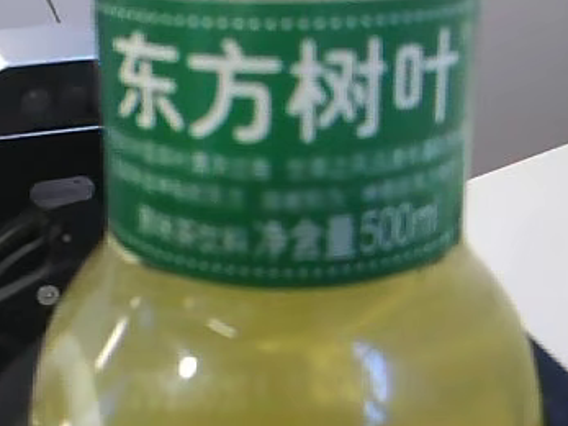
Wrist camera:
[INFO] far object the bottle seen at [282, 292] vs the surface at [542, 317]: surface at [542, 317]
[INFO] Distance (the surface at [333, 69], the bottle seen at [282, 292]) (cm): 2
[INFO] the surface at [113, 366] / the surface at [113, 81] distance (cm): 3
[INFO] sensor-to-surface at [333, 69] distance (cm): 7
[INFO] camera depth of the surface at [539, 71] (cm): 122
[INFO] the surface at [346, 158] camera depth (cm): 7
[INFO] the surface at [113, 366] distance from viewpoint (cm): 8
